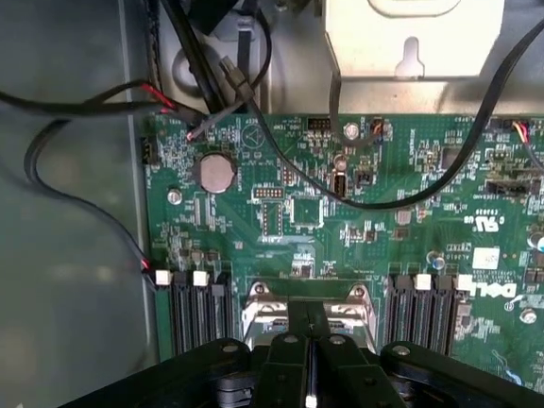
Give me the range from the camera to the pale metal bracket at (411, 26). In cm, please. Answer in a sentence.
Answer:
The camera sees the pale metal bracket at (411, 26) at a depth of 10.4 cm.
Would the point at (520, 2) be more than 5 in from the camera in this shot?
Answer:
yes
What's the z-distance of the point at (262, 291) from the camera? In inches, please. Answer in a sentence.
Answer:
From the viewpoint of this photo, the point at (262, 291) is 8.4 in away.
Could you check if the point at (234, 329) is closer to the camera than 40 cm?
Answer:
yes
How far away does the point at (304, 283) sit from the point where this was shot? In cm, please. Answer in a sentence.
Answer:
The distance between the lens and the point at (304, 283) is 21.2 cm.
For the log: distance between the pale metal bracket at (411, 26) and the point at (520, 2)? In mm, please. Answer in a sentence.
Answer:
The vector from the pale metal bracket at (411, 26) to the point at (520, 2) has a length of 127 mm.
